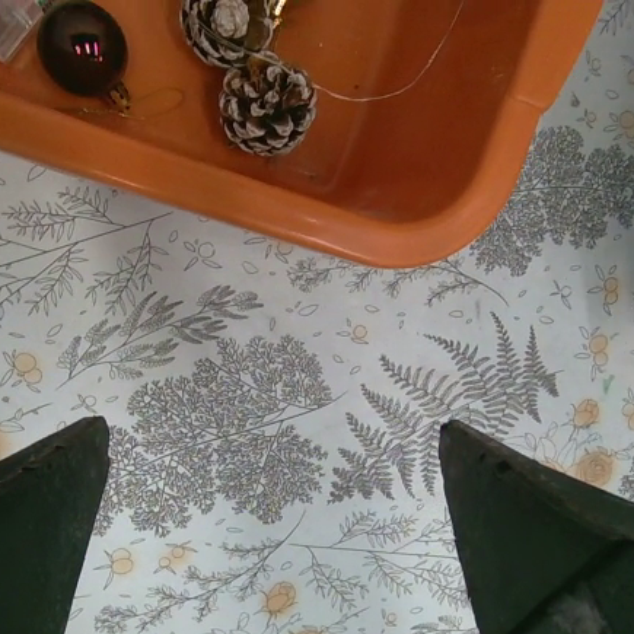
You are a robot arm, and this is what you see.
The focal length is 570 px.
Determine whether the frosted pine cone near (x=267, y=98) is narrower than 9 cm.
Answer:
yes
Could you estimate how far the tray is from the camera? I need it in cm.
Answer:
25.0 cm
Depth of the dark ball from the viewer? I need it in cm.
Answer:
23.1 cm
